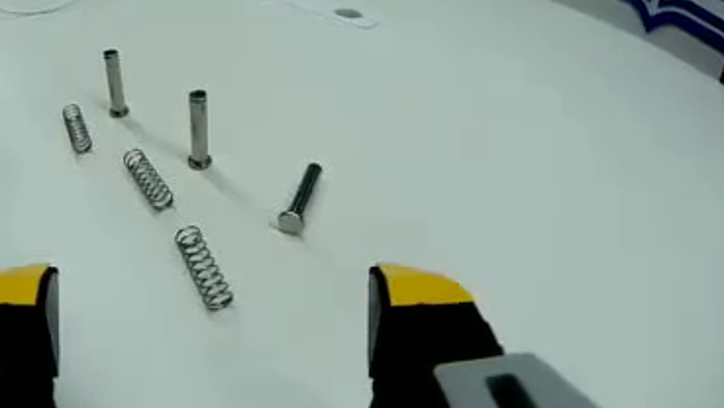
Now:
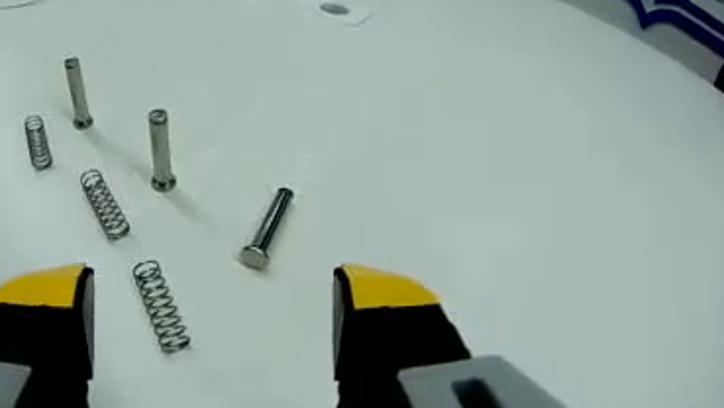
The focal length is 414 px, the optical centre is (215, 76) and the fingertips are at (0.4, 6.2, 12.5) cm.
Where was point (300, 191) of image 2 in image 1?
[328, 167]
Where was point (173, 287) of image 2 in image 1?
[214, 251]
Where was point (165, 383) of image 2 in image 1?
[204, 345]
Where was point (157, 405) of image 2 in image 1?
[194, 369]
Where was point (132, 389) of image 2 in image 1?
[166, 353]
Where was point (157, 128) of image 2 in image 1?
[197, 109]
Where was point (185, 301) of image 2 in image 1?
[224, 264]
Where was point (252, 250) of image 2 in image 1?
[288, 215]
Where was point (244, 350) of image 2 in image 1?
[282, 308]
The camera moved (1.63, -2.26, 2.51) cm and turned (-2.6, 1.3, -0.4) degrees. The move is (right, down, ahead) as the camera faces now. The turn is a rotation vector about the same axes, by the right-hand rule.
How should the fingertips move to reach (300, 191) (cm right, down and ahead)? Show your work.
In image 1: (328, 167)
Lens distortion: small
Corrected for the turn = (328, 167) rotated by (2.6, -1.3, 0.4) degrees = (316, 148)
Disparity in y = 148 − 191 = -43 px
Pixels from centre = 148 − 76 = 72 px
Depth = (focal length × move down − pixels from centre × move ahead) ÷ disparity = (414 × (-2.26) − 72 × 2.51) ÷ (-43) = (-935.64 − 180.72) ÷ (-43) = -1116.36 ÷ (-43) = 26.0 cm
Right of the camera ≈ 5.6 cm
Down from the camera ≈ 7.5 cm
From the fingertips = (right, down, depth) − fingertips = (5.6, 7.5, 26.0) − (0.4, 6.2, 12.5) = (5.2, 1.3, 13.5) cm
Between the fingers? no
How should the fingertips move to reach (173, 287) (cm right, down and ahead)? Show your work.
In image 1: (214, 251)
Lens distortion: too large to triangulate
Depth by eye ≈ 20.3 cm
Right of the camera ≈ -2.3 cm
Down from the camera ≈ 11.4 cm
From the fingertips = (right, down, depth) − fingertips = (-2.3, 11.4, 20.3) − (0.4, 6.2, 12.5) = (-2.7, 5.2, 7.8) cm
Between the fingers? no
